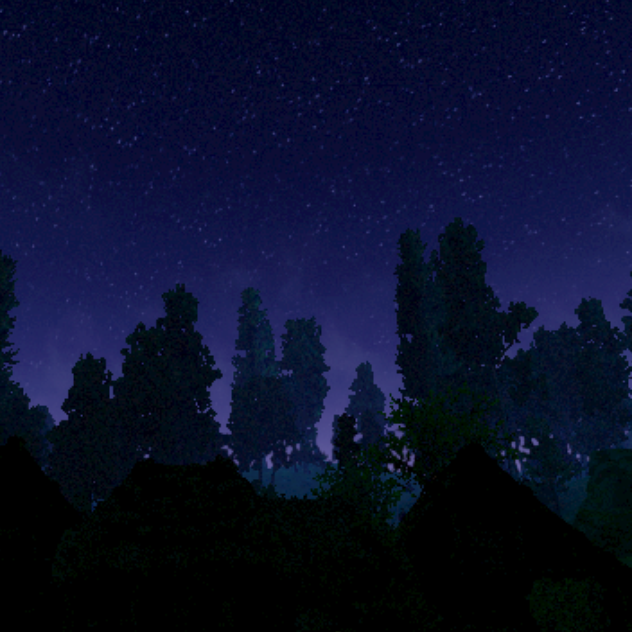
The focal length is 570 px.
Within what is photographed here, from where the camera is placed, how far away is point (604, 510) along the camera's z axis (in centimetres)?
6889

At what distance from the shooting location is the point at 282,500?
47.4m

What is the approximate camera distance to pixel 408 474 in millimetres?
49165

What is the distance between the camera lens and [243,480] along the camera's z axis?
63.7 ft
